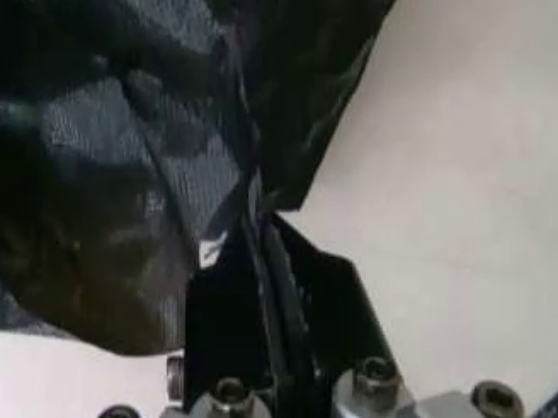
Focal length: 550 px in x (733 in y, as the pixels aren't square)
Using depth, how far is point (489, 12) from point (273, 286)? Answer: roughly 0.264 m
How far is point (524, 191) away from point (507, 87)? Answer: roughly 0.083 m
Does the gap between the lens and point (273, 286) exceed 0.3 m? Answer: no
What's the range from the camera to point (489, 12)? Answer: roughly 0.333 m
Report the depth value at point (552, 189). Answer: roughly 0.429 m
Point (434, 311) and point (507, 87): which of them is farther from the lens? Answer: point (434, 311)
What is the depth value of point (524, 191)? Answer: roughly 0.427 m
